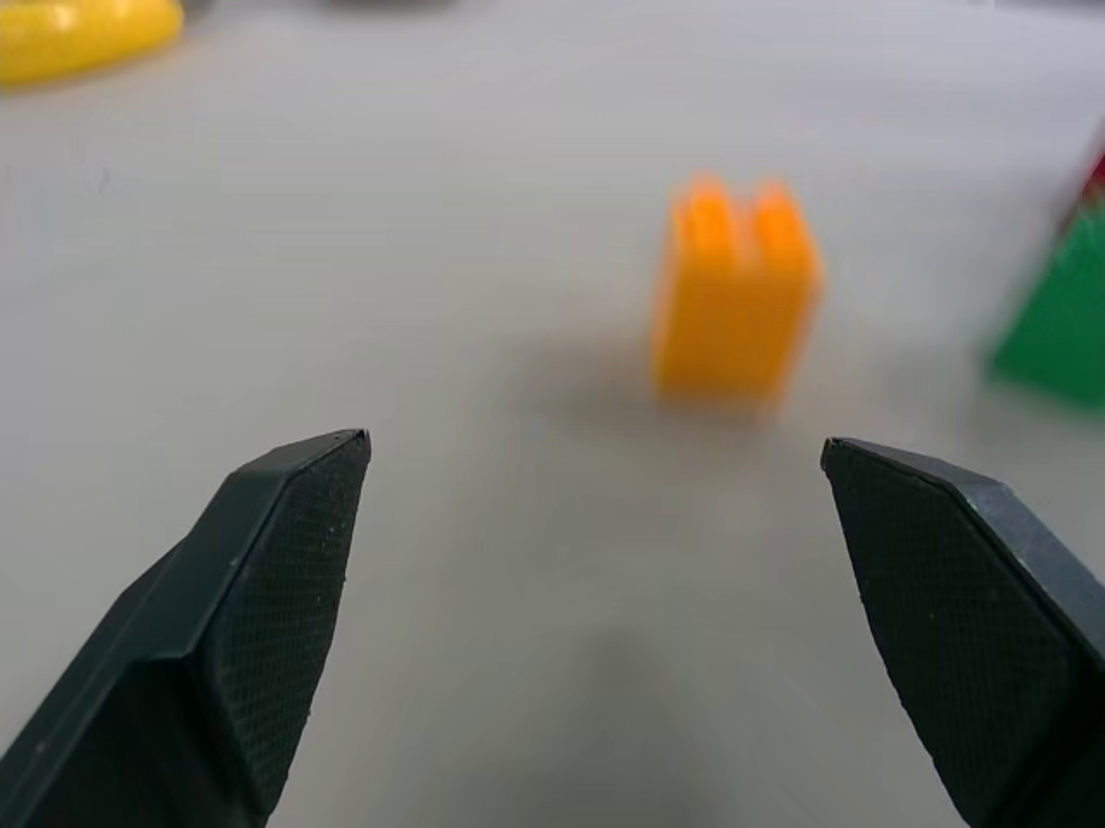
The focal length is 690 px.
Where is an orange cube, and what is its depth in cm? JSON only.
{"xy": [743, 271], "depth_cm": 15.4}
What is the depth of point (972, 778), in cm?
6.7
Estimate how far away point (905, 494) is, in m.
0.080
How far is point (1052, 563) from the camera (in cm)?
6.3
